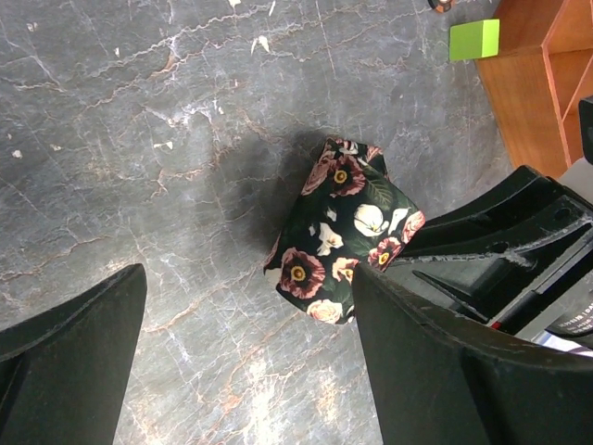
The approach depth from the fingertips to the green block is about 8.0 inches.
From the hand's current position, the green block is to the right.
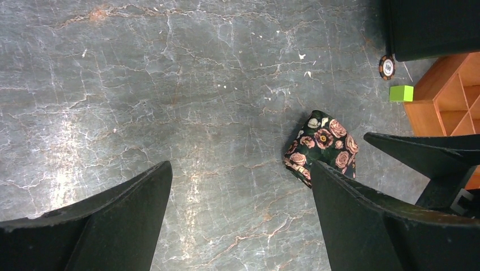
The approach depth from the fingertips to the poker chip is about 10.3 inches.
From the hand's current position, the poker chip is to the right.
